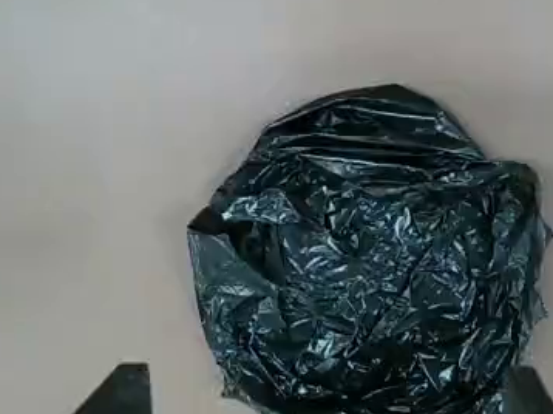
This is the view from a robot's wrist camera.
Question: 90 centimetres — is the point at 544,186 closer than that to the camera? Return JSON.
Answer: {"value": true}

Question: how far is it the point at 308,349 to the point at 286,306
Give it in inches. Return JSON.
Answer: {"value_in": 2.1}

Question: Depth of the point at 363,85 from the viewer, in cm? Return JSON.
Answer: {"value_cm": 55.0}

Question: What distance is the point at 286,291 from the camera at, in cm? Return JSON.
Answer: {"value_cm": 59.9}

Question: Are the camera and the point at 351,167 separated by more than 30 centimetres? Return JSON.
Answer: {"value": true}

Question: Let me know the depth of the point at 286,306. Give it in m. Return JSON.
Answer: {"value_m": 0.606}

